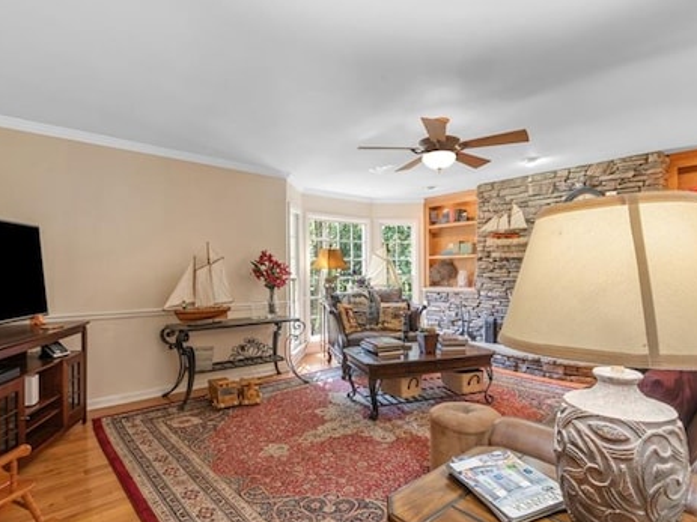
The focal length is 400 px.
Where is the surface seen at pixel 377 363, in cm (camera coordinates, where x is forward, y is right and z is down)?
(315, 23, 83)

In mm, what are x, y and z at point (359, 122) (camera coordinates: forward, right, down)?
(3249, 90, -1108)

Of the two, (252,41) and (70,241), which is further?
(70,241)

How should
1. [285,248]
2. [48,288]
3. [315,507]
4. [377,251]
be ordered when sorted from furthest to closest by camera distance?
[377,251], [285,248], [48,288], [315,507]

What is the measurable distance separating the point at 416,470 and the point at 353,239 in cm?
449

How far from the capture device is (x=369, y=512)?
1.96m

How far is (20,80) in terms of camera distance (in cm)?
259

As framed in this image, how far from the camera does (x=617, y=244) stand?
0.73 metres

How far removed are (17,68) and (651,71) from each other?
3.83 m

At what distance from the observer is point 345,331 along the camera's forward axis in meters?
4.35

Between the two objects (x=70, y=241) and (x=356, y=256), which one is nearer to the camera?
(x=70, y=241)

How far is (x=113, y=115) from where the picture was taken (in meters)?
3.12

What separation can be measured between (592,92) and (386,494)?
2940 millimetres

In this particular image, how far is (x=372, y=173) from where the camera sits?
4953 millimetres

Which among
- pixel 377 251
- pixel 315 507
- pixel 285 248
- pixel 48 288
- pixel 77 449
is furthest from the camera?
pixel 377 251

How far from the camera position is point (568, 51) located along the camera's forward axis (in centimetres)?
225

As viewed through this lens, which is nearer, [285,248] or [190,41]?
[190,41]

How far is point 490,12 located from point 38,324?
11.2 feet

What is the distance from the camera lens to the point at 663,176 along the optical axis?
164 inches

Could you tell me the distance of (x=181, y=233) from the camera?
4.02 metres

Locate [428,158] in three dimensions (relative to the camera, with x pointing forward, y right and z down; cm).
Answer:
(295, 59, -75)

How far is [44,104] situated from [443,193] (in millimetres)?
4958

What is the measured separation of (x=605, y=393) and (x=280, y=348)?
415 cm
